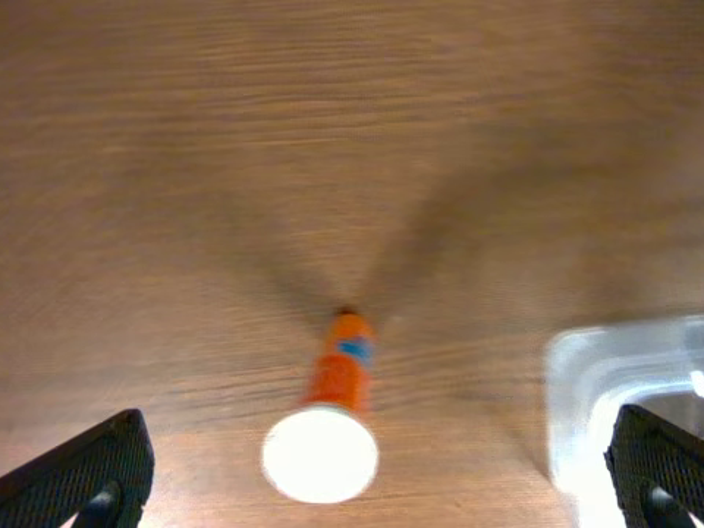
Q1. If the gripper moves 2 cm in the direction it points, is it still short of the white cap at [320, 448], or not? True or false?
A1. True

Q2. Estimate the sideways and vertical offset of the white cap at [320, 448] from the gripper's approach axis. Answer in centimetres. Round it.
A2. 2 cm left / 6 cm down

